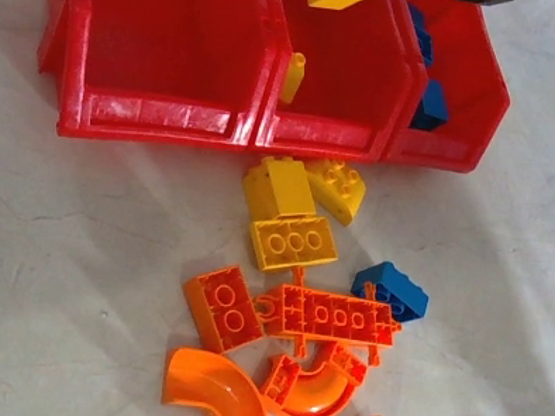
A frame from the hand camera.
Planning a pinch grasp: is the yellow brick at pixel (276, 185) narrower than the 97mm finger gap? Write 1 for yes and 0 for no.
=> 1
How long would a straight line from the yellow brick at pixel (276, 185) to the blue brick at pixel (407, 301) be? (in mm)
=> 130mm
